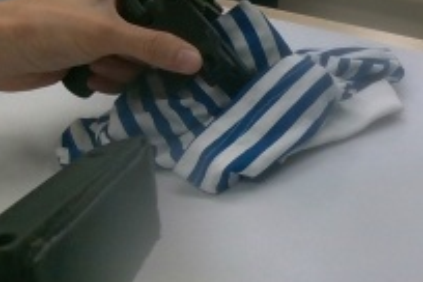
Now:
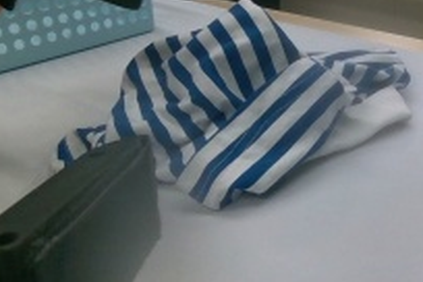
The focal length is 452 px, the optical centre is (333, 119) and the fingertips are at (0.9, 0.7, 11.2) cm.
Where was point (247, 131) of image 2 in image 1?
[241, 120]
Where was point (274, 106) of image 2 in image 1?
[266, 97]
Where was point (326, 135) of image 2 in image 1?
[318, 124]
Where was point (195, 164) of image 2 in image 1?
[193, 151]
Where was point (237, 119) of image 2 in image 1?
[232, 109]
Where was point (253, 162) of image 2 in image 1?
[247, 148]
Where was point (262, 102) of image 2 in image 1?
[255, 93]
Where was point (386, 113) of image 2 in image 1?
[379, 105]
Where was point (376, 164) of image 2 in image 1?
[369, 155]
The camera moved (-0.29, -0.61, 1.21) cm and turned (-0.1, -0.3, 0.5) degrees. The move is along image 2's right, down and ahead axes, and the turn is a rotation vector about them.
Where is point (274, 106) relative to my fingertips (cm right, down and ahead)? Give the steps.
Match in image 1: (266, 97)
Lens distortion: small
With the camera's turn undone = (266, 97) rotated by (0.1, 0.3, -0.5) degrees = (268, 97)
Disparity in y = 97 - 106 = -9 px, too small to triangulate
Depth by eye ≈ 27.5 cm
Right of the camera = (x - centre x) * depth / focal length = (274 - 333) * 27.5 / 452 = -3.6 cm
Down from the camera = (y - centre y) * depth / focal length = (106 - 119) * 27.5 / 452 = -0.8 cm
Offset = (right, down, depth) - fingertips = (-3.6, -0.8, 27.5) - (0.9, 0.7, 11.2) = (-4.5, -1.5, 16.3) cm
Between the fingers? no
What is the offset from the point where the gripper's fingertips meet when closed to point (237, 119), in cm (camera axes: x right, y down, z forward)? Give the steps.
Match in image 1: (232, 109)
Lens distortion: small
With the camera's turn undone = (232, 109) rotated by (0.1, 0.3, -0.5) degrees = (234, 109)
Disparity in y = 109 - 119 = -10 px
Pixels from centre = 109 - 119 = -10 px
Depth = (focal length * move down - pixels from centre * move ahead) / disparity = (452 * (-0.61) - (-10) * 1.21) / (-10) = (-275.72 - (-12.1)) / (-10) = -263.62 / (-10) = 26.4 cm
Right of the camera = (x - centre x) * depth / focal length = (237 - 333) * 26.4 / 452 = -5.6 cm
Down from the camera = (y - centre y) * depth / focal length = (119 - 119) * 26.4 / 452 = 0.0 cm
Offset = (right, down, depth) - fingertips = (-5.6, 0.0, 26.4) - (0.9, 0.7, 11.2) = (-6.5, -0.7, 15.2) cm
Between the fingers? no
